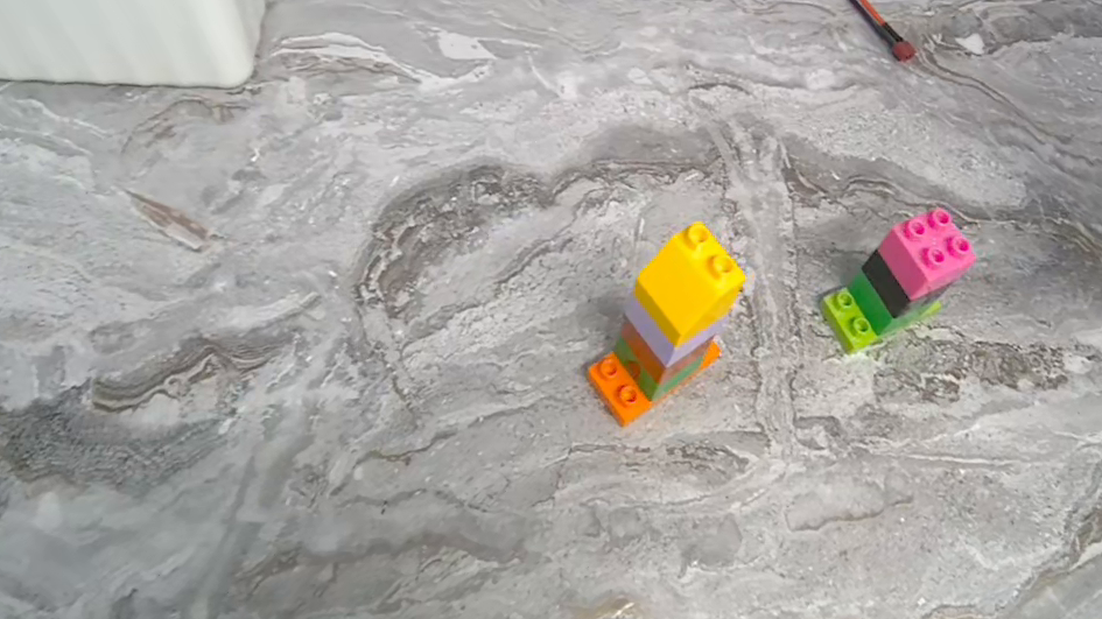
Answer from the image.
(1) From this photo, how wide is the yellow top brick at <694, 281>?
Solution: Something like 4.0 centimeters.
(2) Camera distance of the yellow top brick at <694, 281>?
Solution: I'd say 32.0 centimeters.
